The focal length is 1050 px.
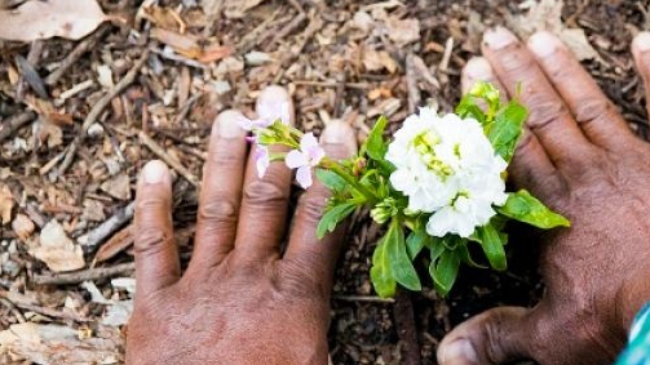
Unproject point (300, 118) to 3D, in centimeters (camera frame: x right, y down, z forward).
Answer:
(-6, -17, 277)

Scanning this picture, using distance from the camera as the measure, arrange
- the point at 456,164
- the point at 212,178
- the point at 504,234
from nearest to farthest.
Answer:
the point at 456,164, the point at 504,234, the point at 212,178

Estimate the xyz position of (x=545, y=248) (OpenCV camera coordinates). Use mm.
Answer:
(520, 155, 2439)

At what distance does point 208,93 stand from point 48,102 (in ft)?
1.40

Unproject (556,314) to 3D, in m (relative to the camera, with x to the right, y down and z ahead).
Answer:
(0.54, 0.30, 2.39)

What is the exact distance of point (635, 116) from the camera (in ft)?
8.87

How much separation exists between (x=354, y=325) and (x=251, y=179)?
0.46m

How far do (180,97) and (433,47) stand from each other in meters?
0.69

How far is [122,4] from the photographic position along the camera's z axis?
2.89m

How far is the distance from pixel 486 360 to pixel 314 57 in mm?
919

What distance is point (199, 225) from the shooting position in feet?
8.90

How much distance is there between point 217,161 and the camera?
8.92 ft

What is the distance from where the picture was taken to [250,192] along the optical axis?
8.79 ft

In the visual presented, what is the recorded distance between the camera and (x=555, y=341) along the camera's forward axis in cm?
242

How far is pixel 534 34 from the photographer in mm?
2751

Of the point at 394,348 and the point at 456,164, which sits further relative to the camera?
the point at 394,348

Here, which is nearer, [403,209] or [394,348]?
[403,209]

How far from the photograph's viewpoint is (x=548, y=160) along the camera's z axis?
256cm

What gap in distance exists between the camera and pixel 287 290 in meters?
2.54

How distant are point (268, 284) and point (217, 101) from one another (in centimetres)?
56

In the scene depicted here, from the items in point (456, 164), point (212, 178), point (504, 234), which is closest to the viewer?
point (456, 164)

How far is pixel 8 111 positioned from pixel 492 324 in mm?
1396
